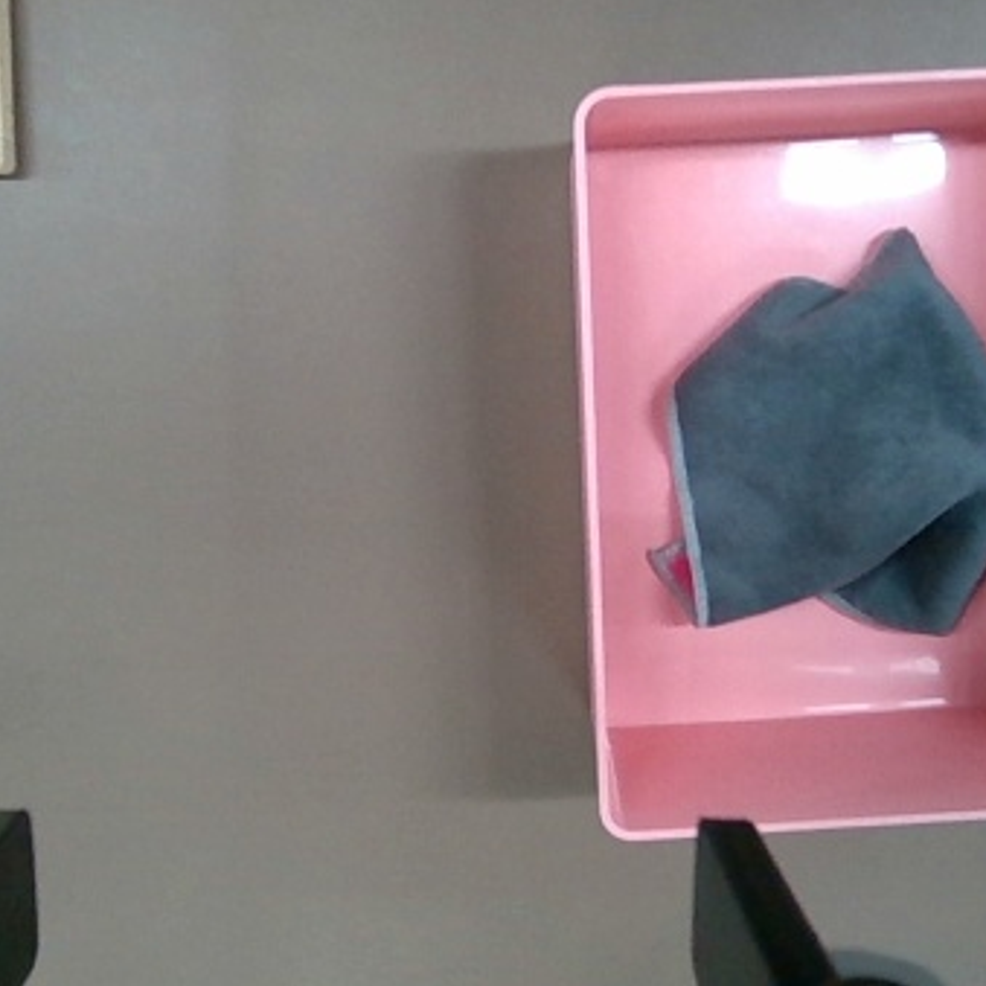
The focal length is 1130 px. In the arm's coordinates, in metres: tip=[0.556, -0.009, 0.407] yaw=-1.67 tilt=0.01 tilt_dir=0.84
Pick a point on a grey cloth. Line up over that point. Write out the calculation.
Grey cloth: at (844, 429)
Where the gripper would land: (425, 463)
Gap right in the image ≈ 0.206 m
Gap up in the image ≈ 0.018 m
Image right, in the arm's axes = (cos(yaw), sin(yaw)) = (cos(-1.67), sin(-1.67)) = (-0.099, -0.995)
Image up, in the arm's axes = (-sin(yaw), cos(yaw)) = (0.995, -0.099)
Move = gap right · image right + gap up · image up = 0.206 · (-0.099, -0.995) + 0.018 · (0.995, -0.099) = (-0.002, -0.207) m
Target = tip + move = (0.556, -0.009) + (-0.002, -0.207) = (0.554, -0.216) m
Length of the move = √((-0.002)² + (-0.207)²) = 0.207 m
Lined up to begin with (within 0.02 m)? 0.207 ≥ 0.02, so no
